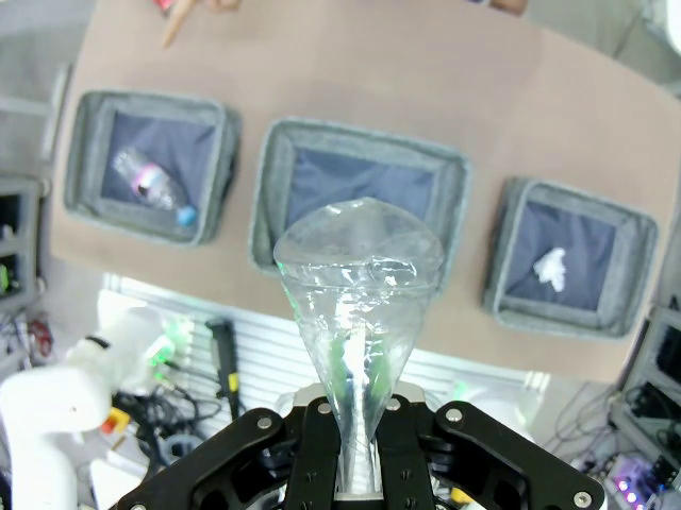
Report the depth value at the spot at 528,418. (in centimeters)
79.0 cm, roughly.
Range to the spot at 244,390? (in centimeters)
The depth is 84.1 cm.
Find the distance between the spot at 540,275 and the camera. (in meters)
Roughly 0.585 m.
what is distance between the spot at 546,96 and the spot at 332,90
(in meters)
0.356 m or so.
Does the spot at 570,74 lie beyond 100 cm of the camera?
no
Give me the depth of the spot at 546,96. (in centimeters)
Estimated at 54.4 cm.
